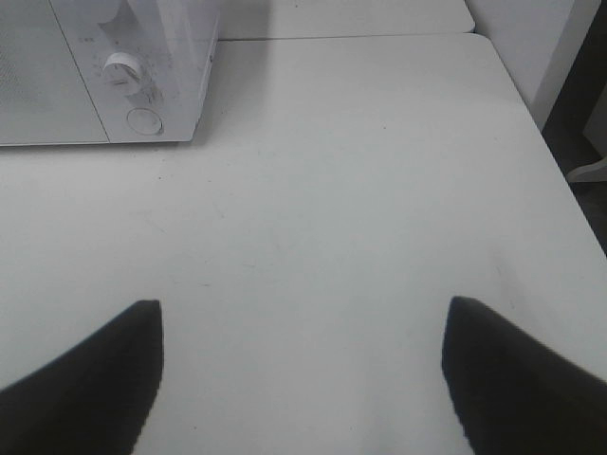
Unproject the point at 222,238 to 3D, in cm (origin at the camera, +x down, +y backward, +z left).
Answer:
(2.9, -46.2, 7.9)

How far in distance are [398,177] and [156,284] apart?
0.270 metres

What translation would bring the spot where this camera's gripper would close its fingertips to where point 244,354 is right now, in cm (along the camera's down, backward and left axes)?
(8.6, -26.3, 4.8)

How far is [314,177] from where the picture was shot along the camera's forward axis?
0.515 meters

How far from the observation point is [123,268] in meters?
0.442

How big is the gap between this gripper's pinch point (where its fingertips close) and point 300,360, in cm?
27.3

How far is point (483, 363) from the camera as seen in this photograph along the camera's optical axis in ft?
0.328

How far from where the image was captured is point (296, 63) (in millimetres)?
667

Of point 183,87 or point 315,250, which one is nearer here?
point 315,250

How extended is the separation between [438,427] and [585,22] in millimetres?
443

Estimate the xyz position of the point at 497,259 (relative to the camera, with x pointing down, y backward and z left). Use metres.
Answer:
(0.046, -0.439, -0.179)

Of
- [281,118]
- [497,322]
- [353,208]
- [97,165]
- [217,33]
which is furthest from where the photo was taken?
[217,33]

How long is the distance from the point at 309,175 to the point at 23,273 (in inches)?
11.51

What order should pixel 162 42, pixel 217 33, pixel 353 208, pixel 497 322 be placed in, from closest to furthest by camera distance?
pixel 497 322
pixel 162 42
pixel 353 208
pixel 217 33

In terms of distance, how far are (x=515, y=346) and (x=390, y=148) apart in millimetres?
467

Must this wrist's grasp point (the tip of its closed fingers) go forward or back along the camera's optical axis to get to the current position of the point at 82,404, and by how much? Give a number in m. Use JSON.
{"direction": "back", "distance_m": 0.042}

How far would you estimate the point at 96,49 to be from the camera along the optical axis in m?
0.446

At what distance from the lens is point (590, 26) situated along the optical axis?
515 millimetres

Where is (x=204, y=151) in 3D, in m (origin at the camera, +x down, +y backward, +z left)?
(-0.067, -0.548, 0.114)

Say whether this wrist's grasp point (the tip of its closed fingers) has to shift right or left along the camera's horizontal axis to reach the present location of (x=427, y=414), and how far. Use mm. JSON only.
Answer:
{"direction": "right", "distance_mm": 90}

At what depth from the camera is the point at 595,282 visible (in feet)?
1.381

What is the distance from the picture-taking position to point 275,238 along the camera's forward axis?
1.511 ft

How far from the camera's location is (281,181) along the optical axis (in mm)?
512

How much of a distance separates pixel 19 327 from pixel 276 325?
218 millimetres

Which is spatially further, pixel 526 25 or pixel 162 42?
pixel 526 25

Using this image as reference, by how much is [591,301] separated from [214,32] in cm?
55.5

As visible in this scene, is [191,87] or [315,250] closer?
[315,250]
